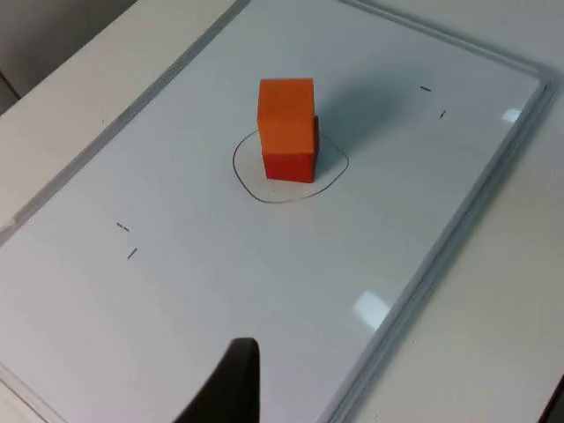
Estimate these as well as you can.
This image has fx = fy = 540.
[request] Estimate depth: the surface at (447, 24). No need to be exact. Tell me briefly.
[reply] The camera is separated from the surface at (447, 24) by 0.66 m.
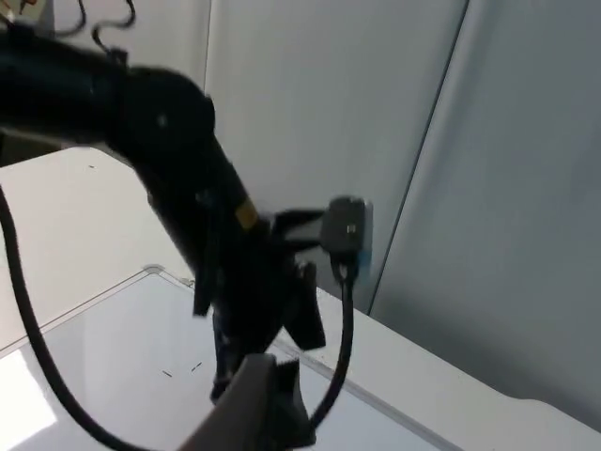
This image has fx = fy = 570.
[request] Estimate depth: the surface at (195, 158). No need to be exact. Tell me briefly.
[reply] The camera is separated from the surface at (195, 158) by 0.30 m.
